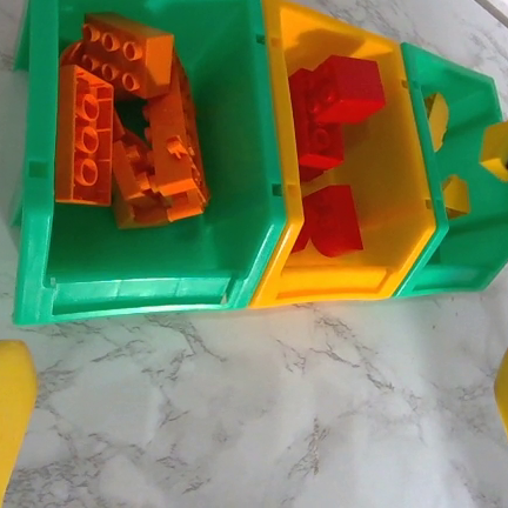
Input: How far past the fingertips, in the pointing direction, is the yellow-orange bin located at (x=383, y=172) (centimetres)? Tell me briefly.
Output: Estimated 23.6 centimetres.
Input: How far past the fingertips, in the pointing direction, is the orange curved brick located at (x=86, y=95) (centimetres)? Tell me briefly.
Output: Estimated 15.4 centimetres.
Input: Is the gripper's aim off the yellow-orange bin by no more than 5 centimetres? Answer yes or no.
Output: no
Input: Which way should the end effector shift to line up with the orange curved brick located at (x=86, y=95), left or right? Tell me briefly.
Output: Confirmed: left.
Input: Up or down relative to the camera picture to get the arm pointing at the orange curved brick located at (x=86, y=95)? Tell me briefly.
Output: Up, in the image.
